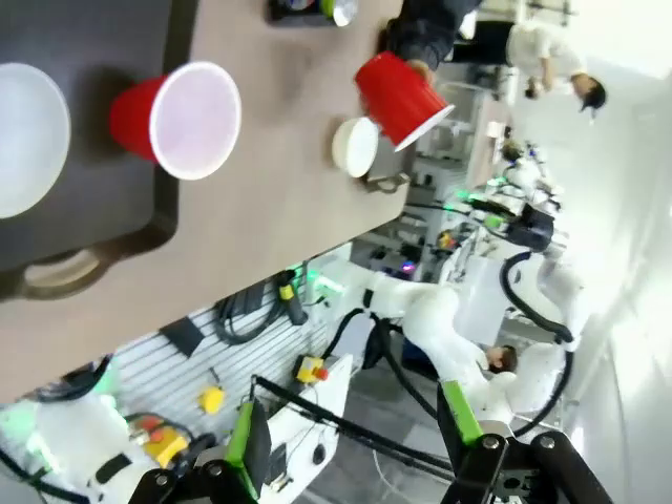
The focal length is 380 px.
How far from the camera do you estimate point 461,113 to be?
3889 mm

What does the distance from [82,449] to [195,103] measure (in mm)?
465

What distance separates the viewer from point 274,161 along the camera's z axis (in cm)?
56.7

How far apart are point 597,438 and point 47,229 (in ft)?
15.315

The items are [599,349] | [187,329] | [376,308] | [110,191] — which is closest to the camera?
[110,191]

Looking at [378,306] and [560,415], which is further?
[560,415]

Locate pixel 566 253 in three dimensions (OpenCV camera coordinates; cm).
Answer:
(51.4, -1.0, 74.2)

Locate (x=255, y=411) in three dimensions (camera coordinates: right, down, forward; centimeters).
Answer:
(-2.7, 5.1, 11.8)

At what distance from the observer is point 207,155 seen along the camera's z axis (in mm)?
326

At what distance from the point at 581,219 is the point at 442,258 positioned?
3.007 m

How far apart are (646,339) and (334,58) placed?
4.320 metres

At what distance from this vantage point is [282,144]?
22.44 inches

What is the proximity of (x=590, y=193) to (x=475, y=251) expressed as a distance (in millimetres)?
2489

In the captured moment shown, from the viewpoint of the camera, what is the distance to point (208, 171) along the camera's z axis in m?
0.317

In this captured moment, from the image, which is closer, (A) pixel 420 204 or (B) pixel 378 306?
(B) pixel 378 306

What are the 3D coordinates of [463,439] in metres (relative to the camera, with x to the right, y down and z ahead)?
(0.037, 0.053, 0.098)

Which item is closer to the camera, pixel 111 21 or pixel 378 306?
pixel 111 21

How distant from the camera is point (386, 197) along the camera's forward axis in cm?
102.3

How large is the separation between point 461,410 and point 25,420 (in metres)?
0.572

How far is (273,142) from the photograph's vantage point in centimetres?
54.9

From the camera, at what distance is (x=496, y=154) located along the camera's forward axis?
9.179 feet

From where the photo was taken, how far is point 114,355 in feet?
1.795

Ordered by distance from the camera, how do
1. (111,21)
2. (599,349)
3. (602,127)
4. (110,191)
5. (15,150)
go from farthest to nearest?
1. (599,349)
2. (602,127)
3. (110,191)
4. (111,21)
5. (15,150)
